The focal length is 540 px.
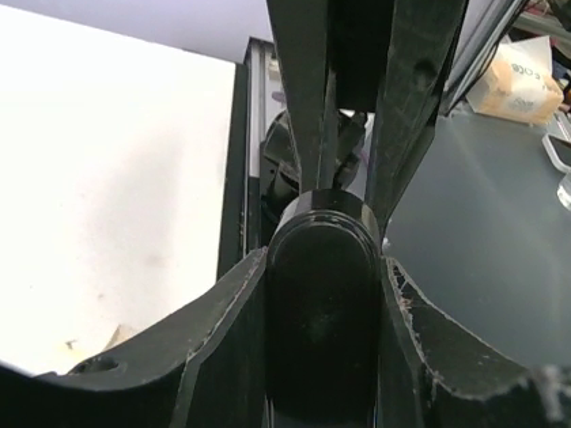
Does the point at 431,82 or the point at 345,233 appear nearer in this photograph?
the point at 345,233

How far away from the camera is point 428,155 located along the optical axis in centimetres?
72.0

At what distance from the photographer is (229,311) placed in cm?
9.9

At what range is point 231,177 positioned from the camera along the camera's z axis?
0.588m

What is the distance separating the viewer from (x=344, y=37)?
19.1cm

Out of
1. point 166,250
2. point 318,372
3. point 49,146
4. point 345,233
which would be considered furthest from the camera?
point 49,146

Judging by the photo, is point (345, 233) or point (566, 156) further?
point (566, 156)

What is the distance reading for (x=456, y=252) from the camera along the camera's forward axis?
61.7 cm

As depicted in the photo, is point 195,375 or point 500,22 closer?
point 195,375

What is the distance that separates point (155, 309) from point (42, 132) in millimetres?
225

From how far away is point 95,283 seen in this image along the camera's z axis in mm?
467

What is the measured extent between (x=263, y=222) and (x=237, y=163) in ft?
0.294

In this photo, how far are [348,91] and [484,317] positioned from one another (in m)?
0.438

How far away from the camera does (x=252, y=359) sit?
0.078 meters

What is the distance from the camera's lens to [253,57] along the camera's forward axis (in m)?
0.732

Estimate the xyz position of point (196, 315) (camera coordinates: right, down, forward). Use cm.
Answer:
(-1.6, 1.9, 10.0)

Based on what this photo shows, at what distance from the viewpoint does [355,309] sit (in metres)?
0.100

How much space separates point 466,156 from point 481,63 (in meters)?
0.134

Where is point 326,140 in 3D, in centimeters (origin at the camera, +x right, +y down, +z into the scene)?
(1.5, -2.6, 19.3)

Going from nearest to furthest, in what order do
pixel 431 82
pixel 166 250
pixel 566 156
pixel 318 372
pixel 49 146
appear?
1. pixel 318 372
2. pixel 431 82
3. pixel 166 250
4. pixel 49 146
5. pixel 566 156

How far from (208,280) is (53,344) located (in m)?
0.135

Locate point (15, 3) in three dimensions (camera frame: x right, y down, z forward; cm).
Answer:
(-33.8, -26.5, 70.2)

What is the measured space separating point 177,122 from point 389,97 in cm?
47.1
